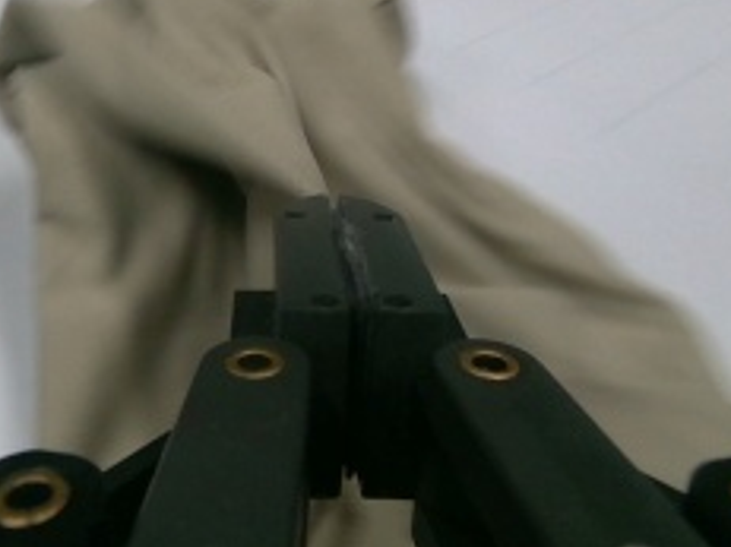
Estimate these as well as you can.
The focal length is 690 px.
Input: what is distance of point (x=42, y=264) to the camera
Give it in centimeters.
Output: 16.1 cm
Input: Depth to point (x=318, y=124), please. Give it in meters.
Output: 0.190 m
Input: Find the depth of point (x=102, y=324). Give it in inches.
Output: 6.1 in
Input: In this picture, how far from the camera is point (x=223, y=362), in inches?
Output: 2.8 in
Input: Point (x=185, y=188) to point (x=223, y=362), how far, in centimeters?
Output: 10.8 cm
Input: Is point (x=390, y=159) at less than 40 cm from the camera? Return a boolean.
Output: true
